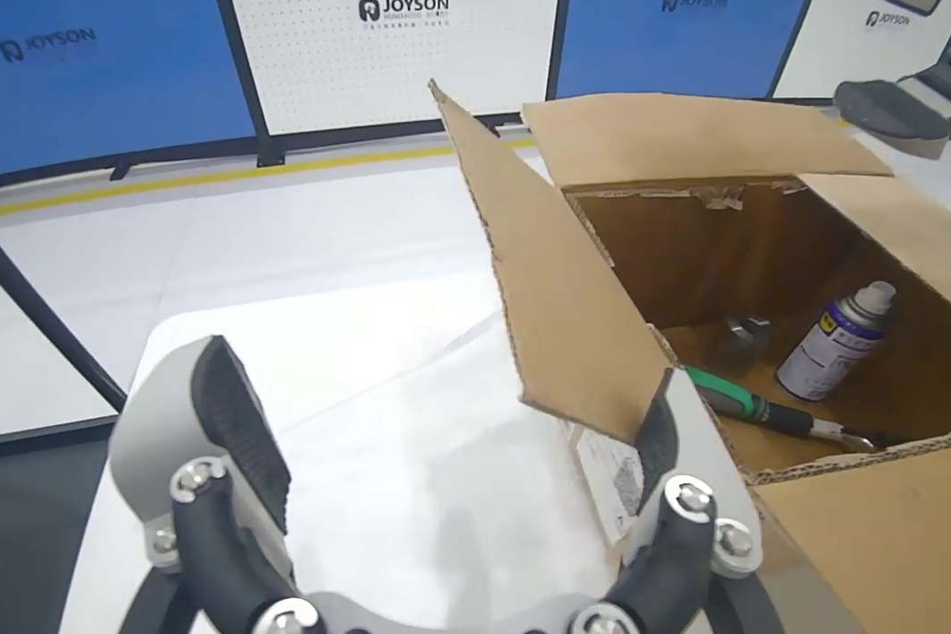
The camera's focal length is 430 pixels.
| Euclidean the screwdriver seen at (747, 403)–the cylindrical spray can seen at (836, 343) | 7.9 centimeters. |
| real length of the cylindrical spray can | 11.3 centimeters. |
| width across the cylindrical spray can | 4.4 centimeters. |
